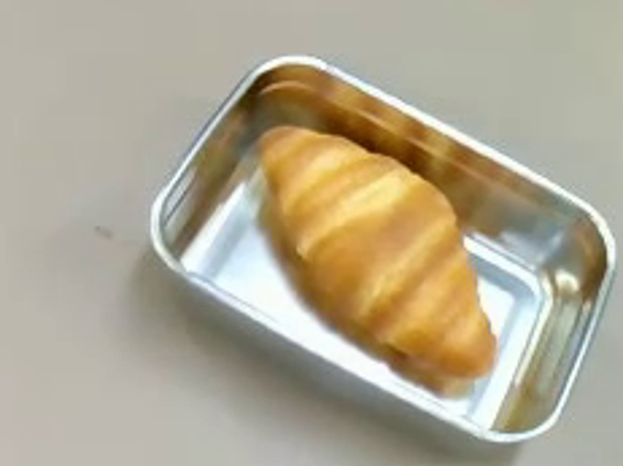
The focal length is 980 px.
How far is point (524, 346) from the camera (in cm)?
46.2
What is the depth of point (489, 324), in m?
0.433
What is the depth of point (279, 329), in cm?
39.4
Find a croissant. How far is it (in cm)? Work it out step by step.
Location: (370, 233)
Opposite edges: (338, 139), (414, 366)
Size in the image = sqrt((414 - 338)^2 + (366 - 139)^2) = 239 px
Real size ≈ 10.8 cm
Depth = focal length * real size / size in the image = 980 * 10.8 / 239 = 44.3 cm
